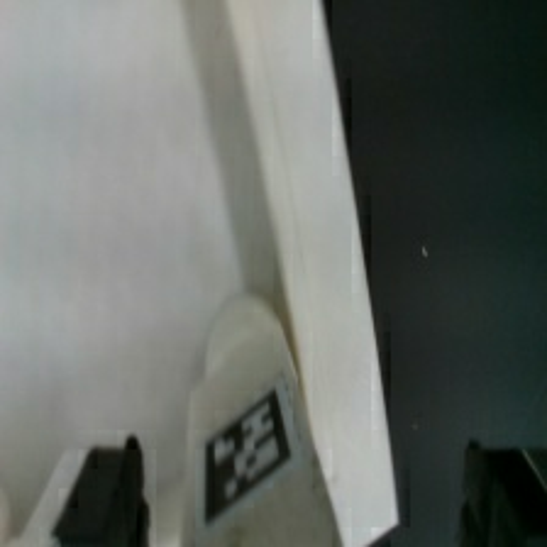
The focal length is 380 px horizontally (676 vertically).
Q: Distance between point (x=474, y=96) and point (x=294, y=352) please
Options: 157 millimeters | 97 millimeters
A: 97 millimeters
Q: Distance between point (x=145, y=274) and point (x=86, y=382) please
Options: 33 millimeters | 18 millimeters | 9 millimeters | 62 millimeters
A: 33 millimeters
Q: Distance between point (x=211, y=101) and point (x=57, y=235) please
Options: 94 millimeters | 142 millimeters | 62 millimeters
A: 62 millimeters
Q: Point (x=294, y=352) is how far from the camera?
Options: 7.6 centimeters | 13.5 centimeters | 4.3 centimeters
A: 13.5 centimeters
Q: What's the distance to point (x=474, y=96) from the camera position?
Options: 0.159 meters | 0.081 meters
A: 0.159 meters
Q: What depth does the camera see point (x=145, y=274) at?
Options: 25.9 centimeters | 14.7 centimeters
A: 14.7 centimeters
